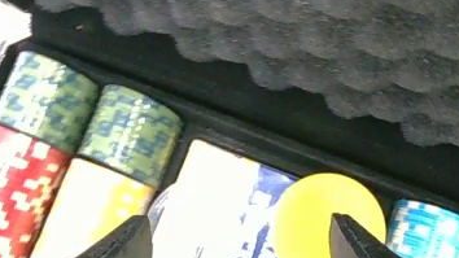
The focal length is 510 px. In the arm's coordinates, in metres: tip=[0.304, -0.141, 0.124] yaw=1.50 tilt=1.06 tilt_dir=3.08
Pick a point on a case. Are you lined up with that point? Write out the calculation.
Case: pixel (234, 100)
Where the gripper would land, going straight down: (251, 239)
Offset right in the image ≈ -0.006 m
Offset up in the image ≈ 0.061 m
Image right, in the arm's axes = (cos(yaw), sin(yaw)) = (cos(1.50), sin(1.50)) = (0.071, 0.997)
Image up, in the arm's axes = (-sin(yaw), cos(yaw)) = (-0.997, 0.071)
Move = offset right × image right + offset up × image up = -0.006 × (0.071, 0.997) + 0.061 × (-0.997, 0.071) = (-0.061, -0.002) m
New position = tip + move = (0.304, -0.141) + (-0.061, -0.002) = (0.243, -0.143) m
Length of the move = √((-0.061)² + (-0.002)²) = 0.061 m
Lined up (within 0.02 m)? 0.061 ≥ 0.02, so no
